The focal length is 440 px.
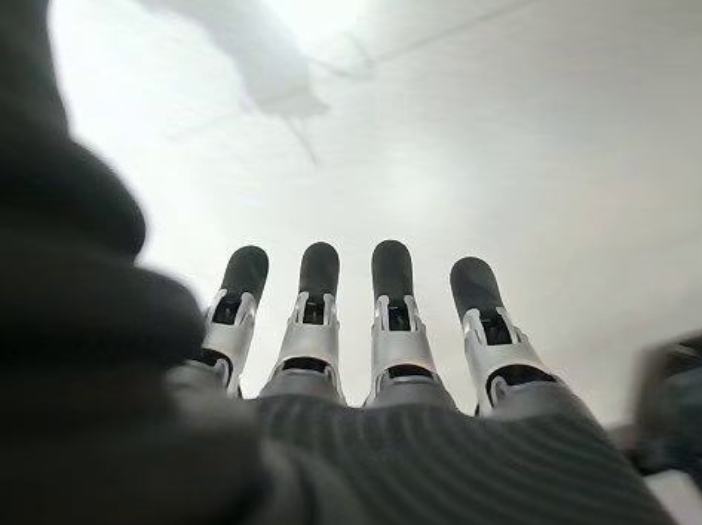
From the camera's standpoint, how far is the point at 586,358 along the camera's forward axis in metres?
0.938

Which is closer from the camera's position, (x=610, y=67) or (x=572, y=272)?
(x=610, y=67)

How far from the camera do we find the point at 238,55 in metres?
0.520

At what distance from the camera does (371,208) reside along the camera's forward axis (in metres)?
0.674

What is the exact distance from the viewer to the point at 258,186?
62.2cm

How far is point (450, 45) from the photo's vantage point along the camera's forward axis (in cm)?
55.6

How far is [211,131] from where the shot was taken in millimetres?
566

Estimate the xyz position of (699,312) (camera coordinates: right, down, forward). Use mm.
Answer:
(652, 93, 873)

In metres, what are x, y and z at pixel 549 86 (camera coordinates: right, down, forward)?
(0.256, -0.228, 0.593)

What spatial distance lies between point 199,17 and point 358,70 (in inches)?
7.69

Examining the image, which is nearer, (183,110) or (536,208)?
(183,110)

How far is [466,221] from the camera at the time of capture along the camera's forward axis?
711 millimetres

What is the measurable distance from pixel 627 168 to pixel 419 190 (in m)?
0.298

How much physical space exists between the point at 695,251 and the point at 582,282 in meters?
0.176

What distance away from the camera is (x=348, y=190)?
25.54 inches

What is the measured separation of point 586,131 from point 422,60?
254 millimetres

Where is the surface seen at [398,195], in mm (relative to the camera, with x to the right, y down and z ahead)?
(71, -101, 668)

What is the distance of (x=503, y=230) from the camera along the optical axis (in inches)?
28.73

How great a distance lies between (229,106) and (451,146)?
30.9 cm

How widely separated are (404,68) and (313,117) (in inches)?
5.07
